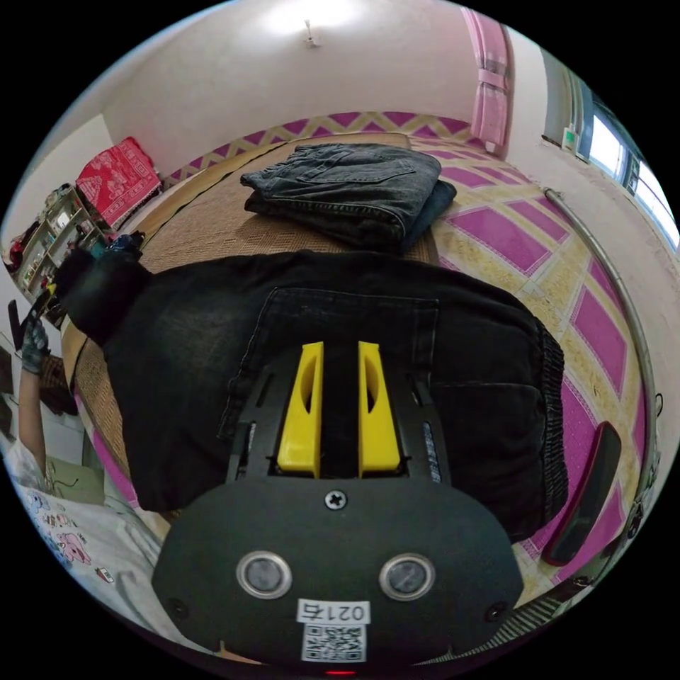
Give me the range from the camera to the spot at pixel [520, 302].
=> The camera is 18.2 cm from the spot at pixel [520, 302].
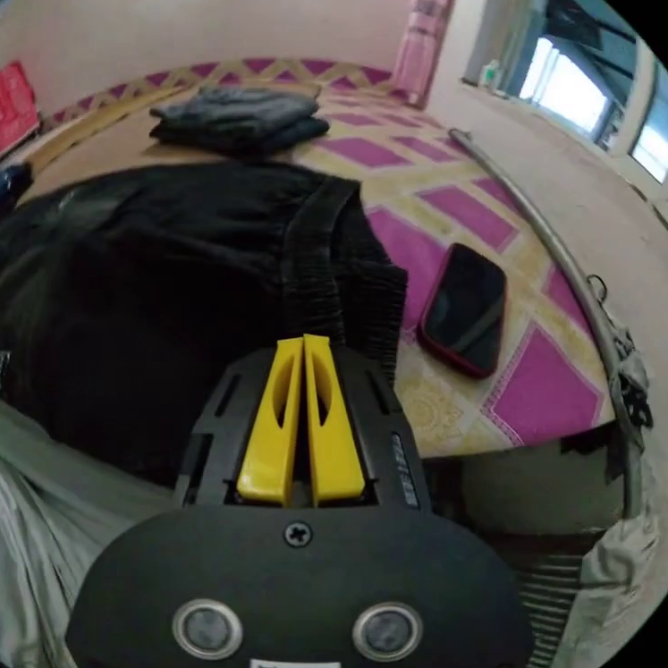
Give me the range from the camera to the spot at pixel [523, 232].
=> The camera is 44.9 cm from the spot at pixel [523, 232].
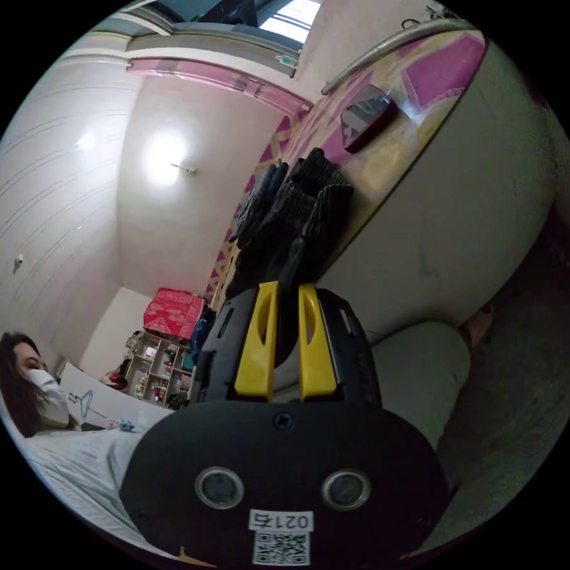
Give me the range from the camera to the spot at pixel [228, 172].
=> The camera is 189.6 cm from the spot at pixel [228, 172].
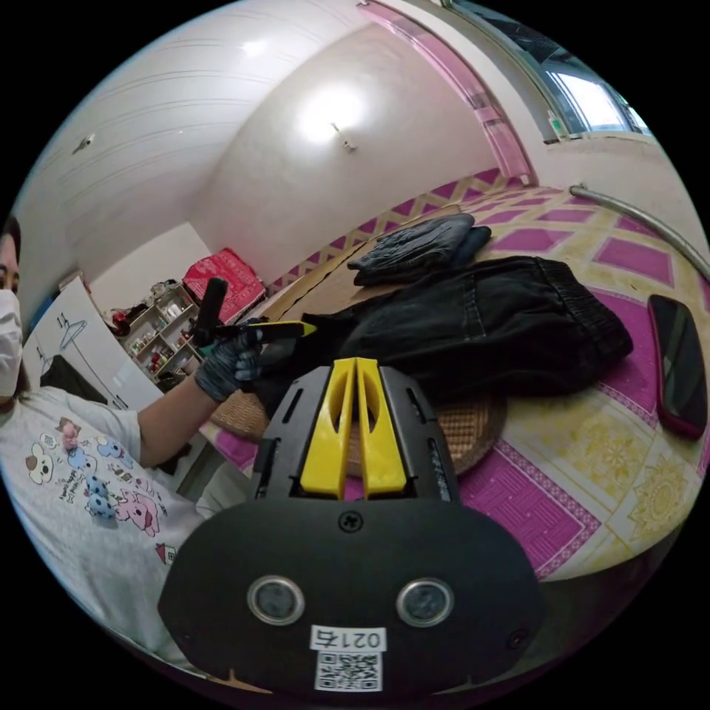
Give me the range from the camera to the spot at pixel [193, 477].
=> The camera is 184.8 cm from the spot at pixel [193, 477].
